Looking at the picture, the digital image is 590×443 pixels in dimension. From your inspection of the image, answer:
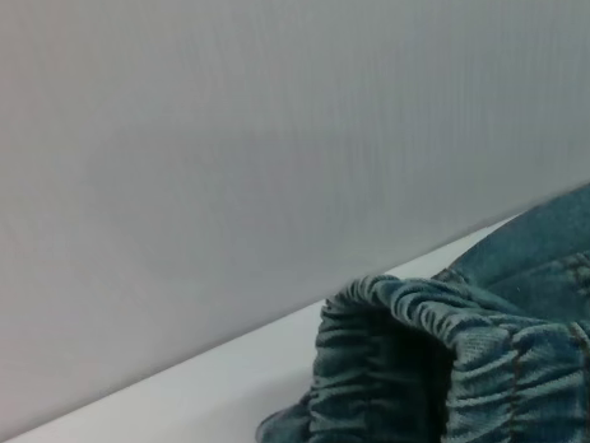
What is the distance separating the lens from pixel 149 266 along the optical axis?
0.850 feet

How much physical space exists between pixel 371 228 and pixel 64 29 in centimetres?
13.7

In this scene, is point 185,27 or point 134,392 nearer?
point 185,27

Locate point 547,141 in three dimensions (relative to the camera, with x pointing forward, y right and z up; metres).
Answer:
(0.298, 0.097, 0.031)

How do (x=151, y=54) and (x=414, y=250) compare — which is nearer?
(x=151, y=54)

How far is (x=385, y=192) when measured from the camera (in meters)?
0.280

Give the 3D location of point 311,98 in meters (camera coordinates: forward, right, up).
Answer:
(0.240, 0.005, 0.038)

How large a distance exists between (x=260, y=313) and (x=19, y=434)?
0.096m

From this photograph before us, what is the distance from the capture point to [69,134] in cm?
21.6

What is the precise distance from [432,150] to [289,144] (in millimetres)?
58

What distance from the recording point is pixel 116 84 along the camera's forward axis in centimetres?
21.2

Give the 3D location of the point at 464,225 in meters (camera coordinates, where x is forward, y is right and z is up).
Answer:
(0.311, 0.068, -0.002)

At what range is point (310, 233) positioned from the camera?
0.279m

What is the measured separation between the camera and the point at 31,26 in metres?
0.193

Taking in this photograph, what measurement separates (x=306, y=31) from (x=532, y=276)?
0.121 m

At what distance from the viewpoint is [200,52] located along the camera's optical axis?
0.215 m

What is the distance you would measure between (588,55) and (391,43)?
0.274 ft

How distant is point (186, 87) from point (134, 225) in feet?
0.166

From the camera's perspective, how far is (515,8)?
0.249 metres

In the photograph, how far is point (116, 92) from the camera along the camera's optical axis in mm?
213
